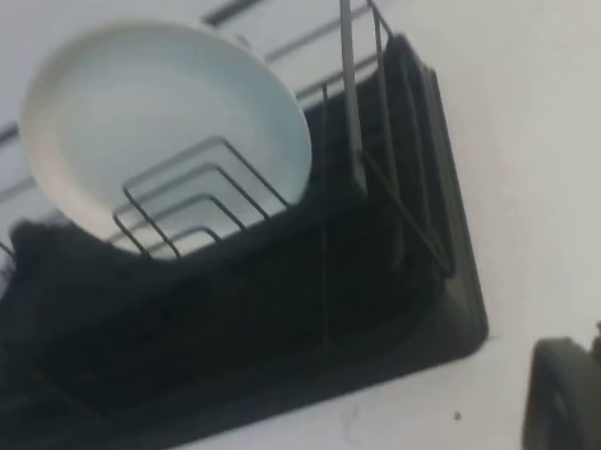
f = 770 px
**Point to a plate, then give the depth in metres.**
column 163, row 110, 0.495 meters

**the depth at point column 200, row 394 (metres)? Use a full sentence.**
As far as I can tell, point column 200, row 394 is 0.435 meters from the camera.

